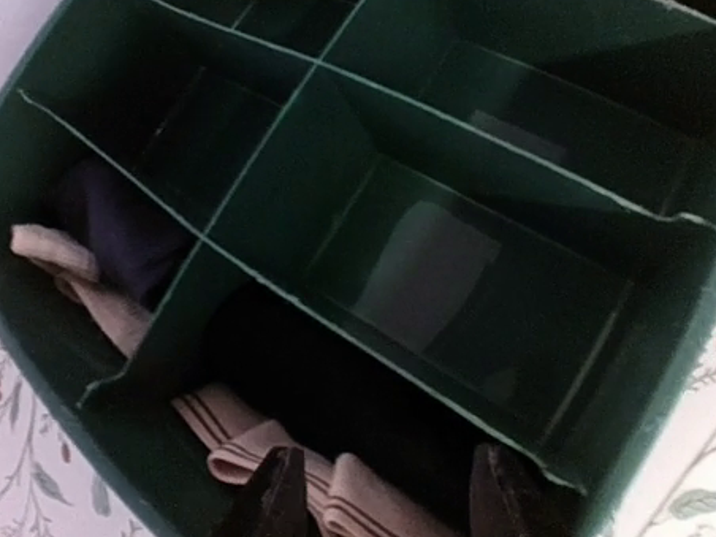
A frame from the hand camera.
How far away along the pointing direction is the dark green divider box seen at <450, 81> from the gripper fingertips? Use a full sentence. The dark green divider box seen at <450, 81> lies ahead of the gripper tips, along the gripper axis, by 14.3 centimeters.
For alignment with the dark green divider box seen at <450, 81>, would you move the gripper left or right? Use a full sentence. To reach the dark green divider box seen at <450, 81>, the hand has to go right.
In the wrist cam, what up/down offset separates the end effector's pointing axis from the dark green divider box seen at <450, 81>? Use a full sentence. In the tool frame, the dark green divider box seen at <450, 81>'s up/down displacement from the approach line is 3.9 centimeters up.
